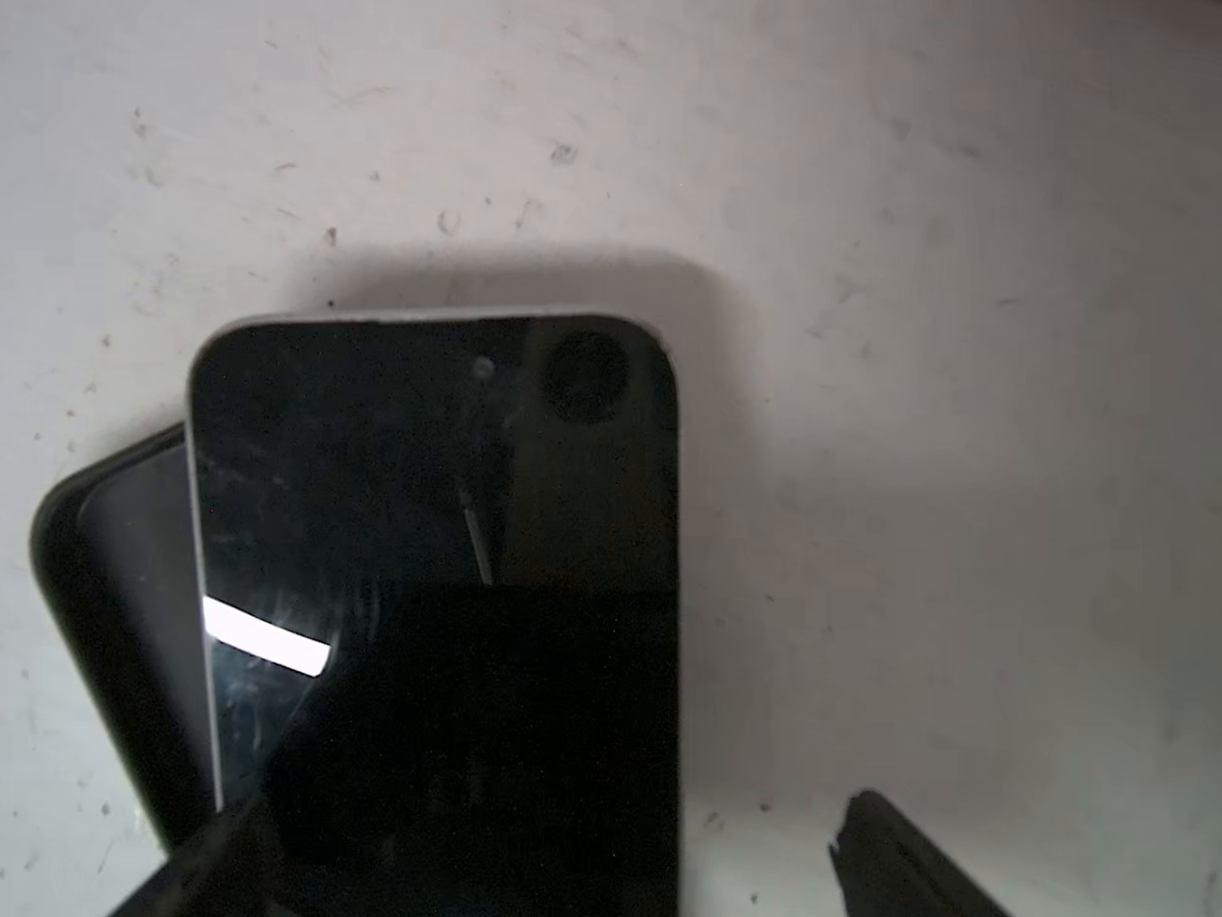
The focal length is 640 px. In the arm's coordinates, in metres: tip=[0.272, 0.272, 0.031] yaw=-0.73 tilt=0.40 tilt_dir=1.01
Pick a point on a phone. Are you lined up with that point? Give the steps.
Phone: at (439, 509)
Where the gripper would land: (551, 825)
Error right in the image: about -0.015 m
Error up in the image: about 0.044 m
Image right, in the arm's axes = (cos(yaw), sin(yaw)) = (cos(-0.73), sin(-0.73)) = (0.745, -0.667)
Image up, in the arm's axes = (-sin(yaw), cos(yaw)) = (0.667, 0.745)
Move = error right * image right + error up * image up = -0.015 * (0.745, -0.667) + 0.044 * (0.667, 0.745) = (0.018, 0.043) m
New position = tip + move = (0.272, 0.272) + (0.018, 0.043) = (0.290, 0.315) m
Length of the move = sqrt(0.018^2 + 0.043^2) = 0.047 m
Lined up (within 0.02 m)? 0.047 >= 0.02, so no
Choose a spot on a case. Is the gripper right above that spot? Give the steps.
Case: at (122, 609)
Where the gripper would land: (551, 825)
Error right in the image: about -0.074 m
Error up in the image: about 0.025 m
Image right, in the arm's axes = (cos(yaw), sin(yaw)) = (cos(-0.73), sin(-0.73)) = (0.745, -0.667)
Image up, in the arm's axes = (-sin(yaw), cos(yaw)) = (0.667, 0.745)
Move = error right * image right + error up * image up = -0.074 * (0.745, -0.667) + 0.025 * (0.667, 0.745) = (-0.038, 0.068) m
New position = tip + move = (0.272, 0.272) + (-0.038, 0.068) = (0.234, 0.340) m
Length of the move = sqrt((-0.038)^2 + 0.068^2) = 0.078 m
Lined up (within 0.02 m)? 0.078 >= 0.02, so no
